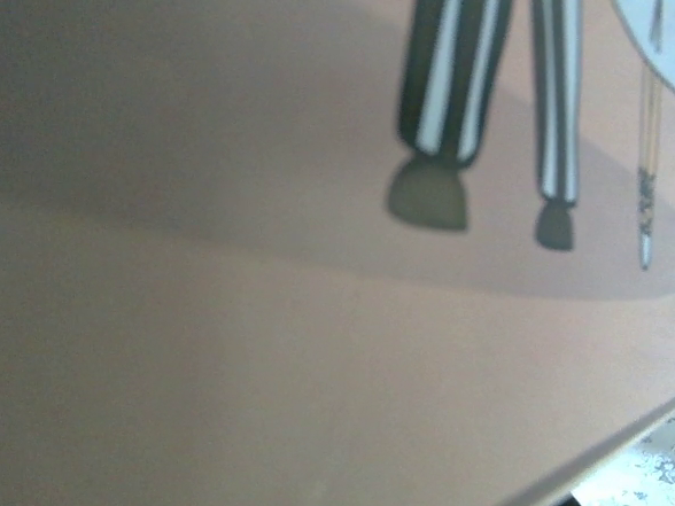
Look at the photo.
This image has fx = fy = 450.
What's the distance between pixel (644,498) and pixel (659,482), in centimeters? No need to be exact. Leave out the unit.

2

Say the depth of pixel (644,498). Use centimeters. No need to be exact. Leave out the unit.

47

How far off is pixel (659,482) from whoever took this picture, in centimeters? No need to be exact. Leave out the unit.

46

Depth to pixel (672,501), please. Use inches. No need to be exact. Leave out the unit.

18

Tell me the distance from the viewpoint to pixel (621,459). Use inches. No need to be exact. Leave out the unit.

19

